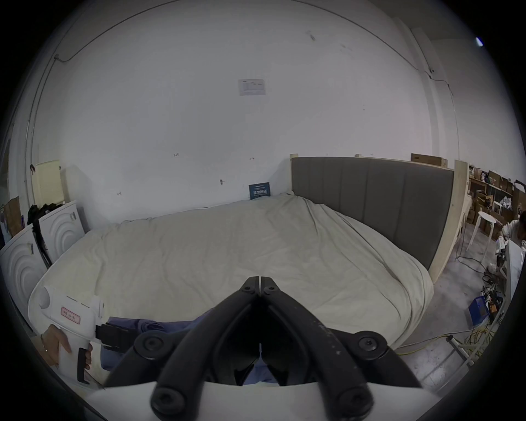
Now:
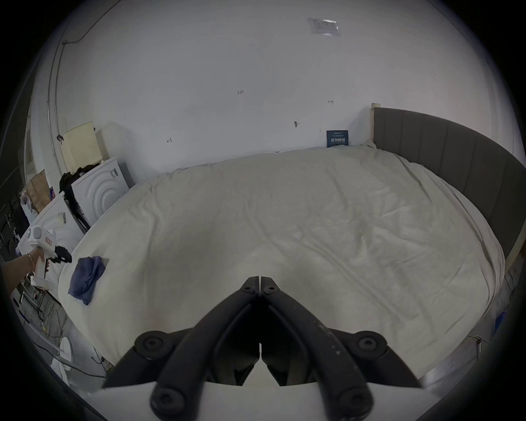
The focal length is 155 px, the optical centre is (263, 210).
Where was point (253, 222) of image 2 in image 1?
[162, 268]
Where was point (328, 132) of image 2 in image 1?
[250, 186]
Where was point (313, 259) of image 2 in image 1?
[190, 291]
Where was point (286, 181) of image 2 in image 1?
[196, 236]
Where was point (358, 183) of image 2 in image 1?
[251, 233]
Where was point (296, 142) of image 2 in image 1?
[222, 197]
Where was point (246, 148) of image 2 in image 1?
[180, 204]
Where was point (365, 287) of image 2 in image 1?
hidden
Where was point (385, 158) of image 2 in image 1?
[293, 204]
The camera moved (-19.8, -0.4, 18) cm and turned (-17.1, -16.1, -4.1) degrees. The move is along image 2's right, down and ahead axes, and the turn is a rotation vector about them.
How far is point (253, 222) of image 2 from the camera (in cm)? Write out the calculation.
In image 1: (162, 268)
Lens distortion: too large to triangulate
Depth by eye ≈ 40.4 cm
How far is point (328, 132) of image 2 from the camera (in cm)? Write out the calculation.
In image 1: (250, 186)
Lens distortion: too large to triangulate
Depth by eye ≈ 96.5 cm
